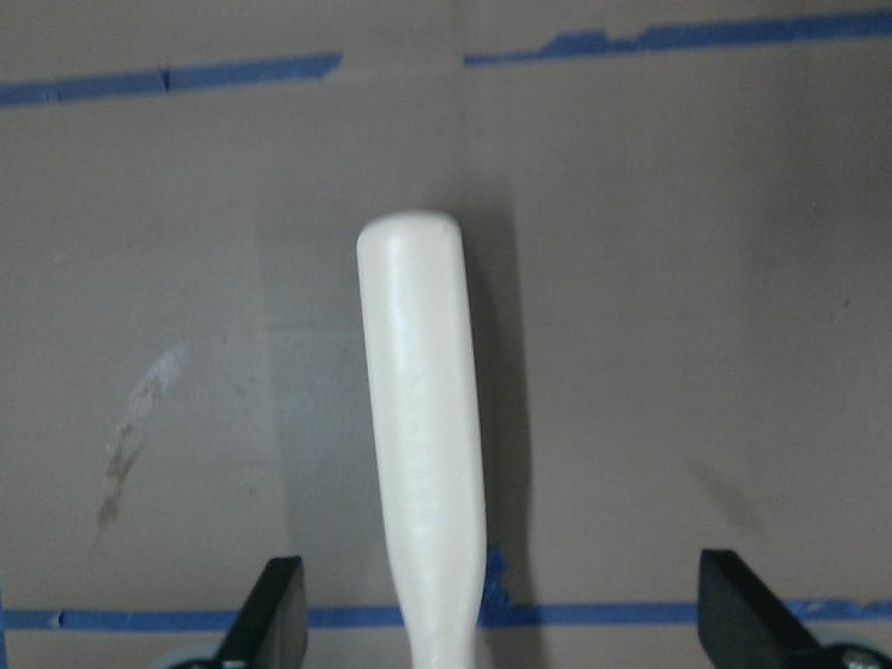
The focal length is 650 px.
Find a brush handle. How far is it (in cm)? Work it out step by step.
Position in the image: (413, 289)
Endpoints: (376, 446), (479, 436)
Size in the image = sqrt((479 - 376)^2 + (446 - 436)^2) = 103 px
True size ≈ 3.9 cm
Depth = focal length * true size / size in the image = 650 * 3.9 / 103 = 24.6 cm
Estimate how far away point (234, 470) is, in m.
0.298
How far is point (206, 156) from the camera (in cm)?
28.7
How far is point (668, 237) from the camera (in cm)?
27.6
